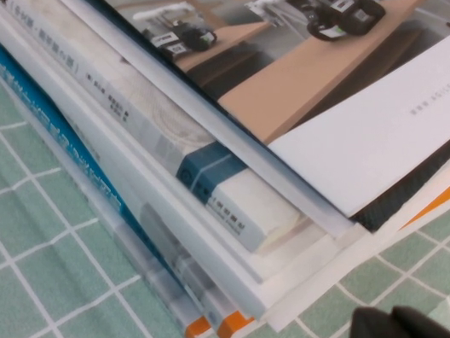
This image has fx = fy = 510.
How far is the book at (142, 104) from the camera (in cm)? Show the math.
Physical span ≈ 2.3 cm
Endpoints: (122, 125), (157, 89)
Span in the image = √((157 - 122)² + (125 - 89)²) = 50 px
Depth = focal length × physical span / span in the image = 510 × 2.3 / 50 = 23.5 cm
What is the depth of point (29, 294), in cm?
26.8
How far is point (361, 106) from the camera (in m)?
0.244
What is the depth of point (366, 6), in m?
0.297
